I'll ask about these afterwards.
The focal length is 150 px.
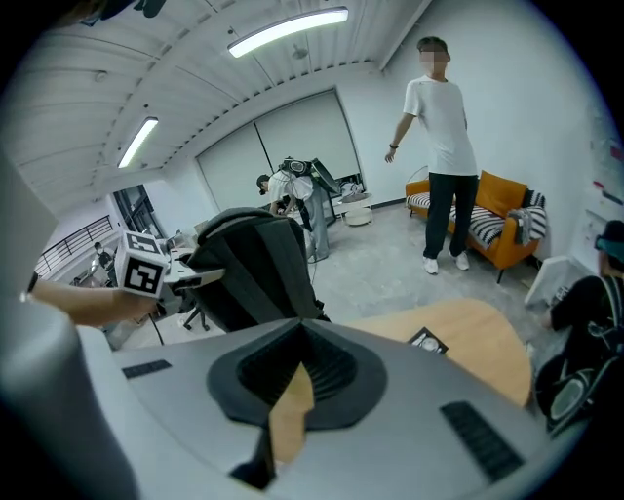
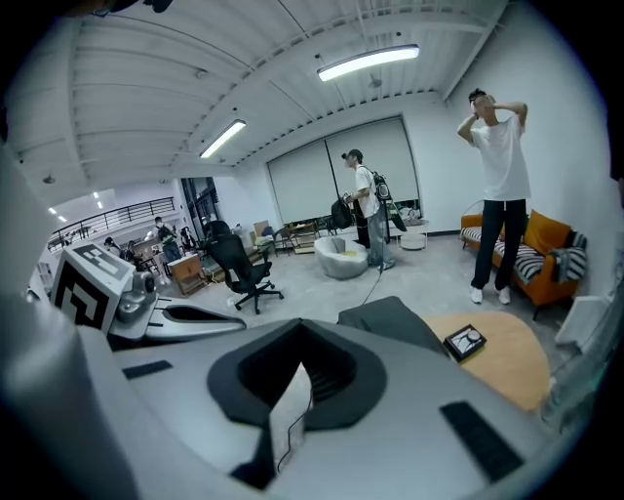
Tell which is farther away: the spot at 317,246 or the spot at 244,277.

the spot at 317,246

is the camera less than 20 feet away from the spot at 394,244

yes

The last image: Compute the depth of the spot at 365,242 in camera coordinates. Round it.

9 feet

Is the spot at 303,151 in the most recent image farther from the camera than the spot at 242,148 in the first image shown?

yes

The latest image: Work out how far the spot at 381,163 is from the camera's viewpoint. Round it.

8 feet

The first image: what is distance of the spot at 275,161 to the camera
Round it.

9 feet

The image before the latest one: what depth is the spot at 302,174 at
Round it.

5 feet

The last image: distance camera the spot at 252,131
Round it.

8 feet

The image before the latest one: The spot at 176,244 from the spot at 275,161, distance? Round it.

11 feet

